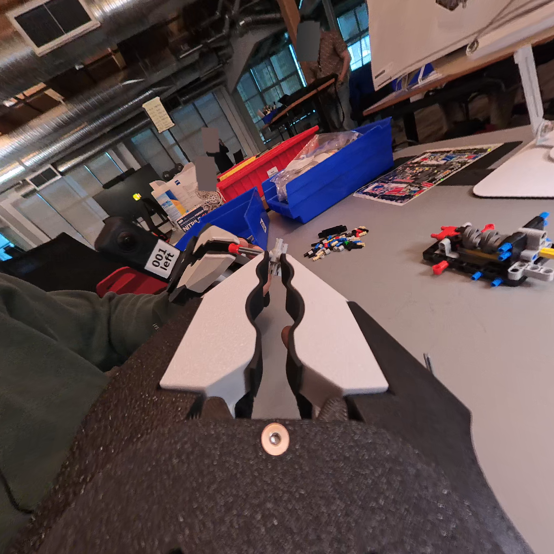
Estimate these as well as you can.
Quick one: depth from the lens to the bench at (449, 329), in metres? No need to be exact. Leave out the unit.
0.20
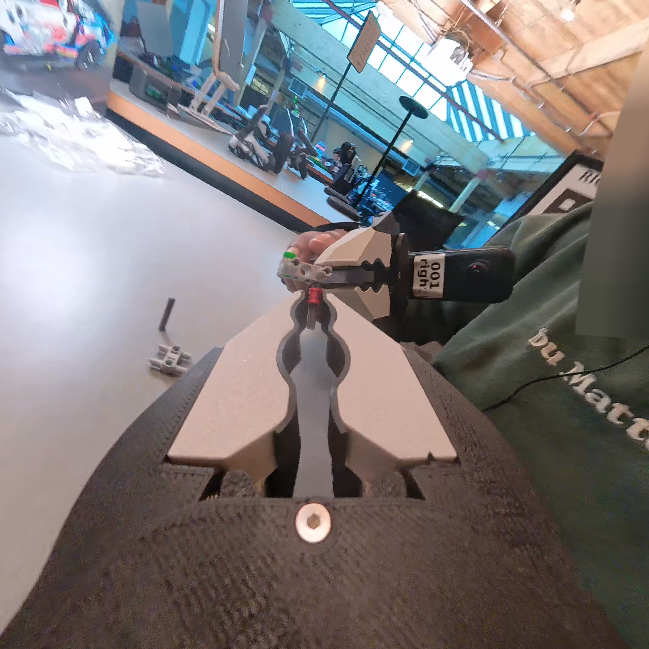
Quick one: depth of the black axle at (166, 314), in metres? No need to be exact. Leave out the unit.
0.22
